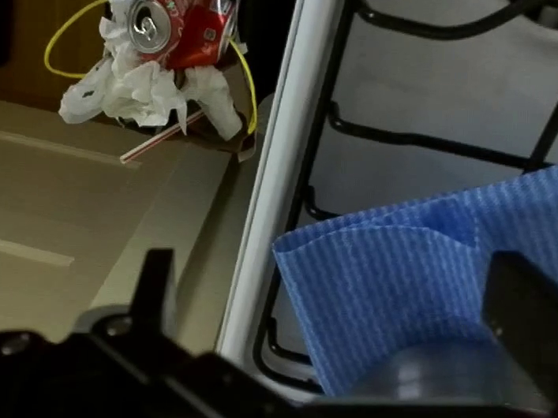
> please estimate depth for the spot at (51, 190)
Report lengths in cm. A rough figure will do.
111 cm from the camera.
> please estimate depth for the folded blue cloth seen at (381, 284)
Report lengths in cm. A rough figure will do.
35 cm from the camera.
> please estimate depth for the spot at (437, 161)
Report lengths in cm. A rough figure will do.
37 cm from the camera.
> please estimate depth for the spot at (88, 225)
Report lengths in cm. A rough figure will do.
104 cm from the camera.
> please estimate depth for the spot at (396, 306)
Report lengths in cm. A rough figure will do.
36 cm from the camera.
